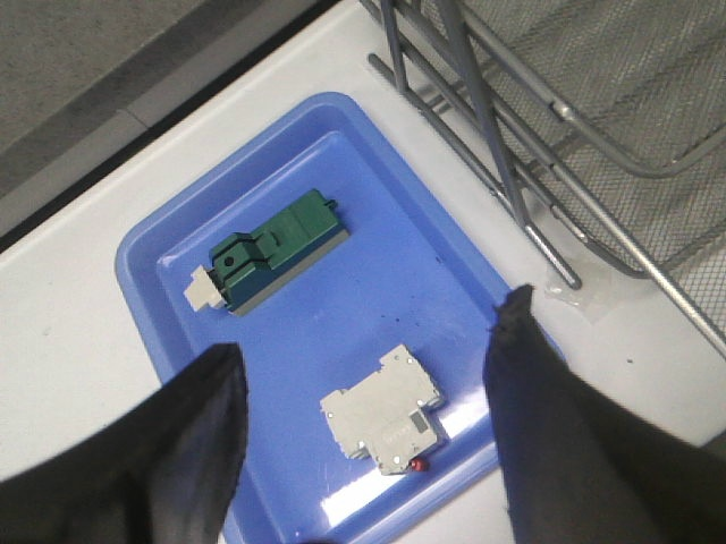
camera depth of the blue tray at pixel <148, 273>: 50.1 cm
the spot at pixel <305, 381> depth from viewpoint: 43.5 cm
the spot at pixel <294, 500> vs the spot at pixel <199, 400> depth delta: 31.5 cm
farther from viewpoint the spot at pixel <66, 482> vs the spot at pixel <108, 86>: the spot at pixel <108, 86>
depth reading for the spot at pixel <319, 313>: 45.0 cm
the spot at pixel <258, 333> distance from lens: 46.1 cm
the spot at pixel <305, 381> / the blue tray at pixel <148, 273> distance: 18.1 cm
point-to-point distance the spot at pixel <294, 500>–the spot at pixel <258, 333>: 13.0 cm
